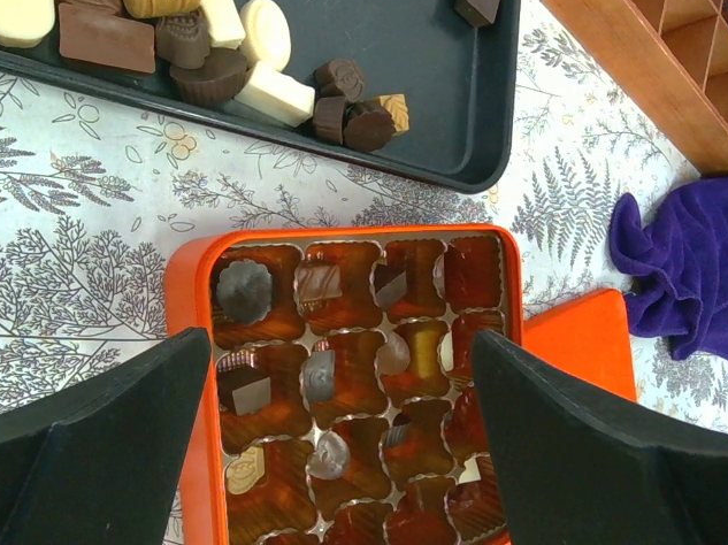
The orange compartment box at pixel (185,281) — depth?
Answer: Approximately 200 mm.
